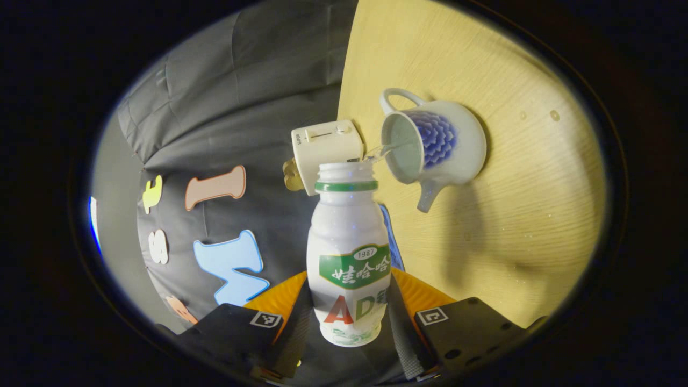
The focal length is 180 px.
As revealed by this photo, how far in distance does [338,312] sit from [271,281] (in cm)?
50.9

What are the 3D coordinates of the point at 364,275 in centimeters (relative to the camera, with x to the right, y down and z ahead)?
(1.2, 4.9, 8.6)

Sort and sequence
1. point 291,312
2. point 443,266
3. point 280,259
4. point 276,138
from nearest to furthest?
point 291,312, point 443,266, point 280,259, point 276,138

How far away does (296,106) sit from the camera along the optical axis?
0.66m

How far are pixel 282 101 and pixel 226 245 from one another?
729 mm

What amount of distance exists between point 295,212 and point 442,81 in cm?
55.4

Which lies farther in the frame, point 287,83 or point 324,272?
point 287,83

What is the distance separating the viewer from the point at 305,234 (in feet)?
1.78

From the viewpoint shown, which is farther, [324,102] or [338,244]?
[324,102]

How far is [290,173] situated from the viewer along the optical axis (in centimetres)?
44.6

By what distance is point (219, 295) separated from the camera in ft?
1.38

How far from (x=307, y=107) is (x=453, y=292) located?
86.7 centimetres

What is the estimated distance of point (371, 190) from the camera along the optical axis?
94 millimetres

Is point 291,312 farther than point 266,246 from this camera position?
No

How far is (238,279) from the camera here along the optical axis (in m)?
0.46

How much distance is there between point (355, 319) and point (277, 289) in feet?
0.20

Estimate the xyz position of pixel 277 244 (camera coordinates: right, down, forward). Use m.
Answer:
(-0.219, 0.175, 0.521)

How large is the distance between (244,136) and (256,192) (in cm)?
32.8

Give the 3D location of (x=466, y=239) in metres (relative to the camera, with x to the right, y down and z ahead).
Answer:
(0.143, 0.055, 0.158)

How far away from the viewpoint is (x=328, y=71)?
21.07 inches

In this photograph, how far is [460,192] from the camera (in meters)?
0.16

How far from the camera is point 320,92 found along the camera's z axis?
65.5cm

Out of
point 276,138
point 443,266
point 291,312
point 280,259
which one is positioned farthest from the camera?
point 276,138
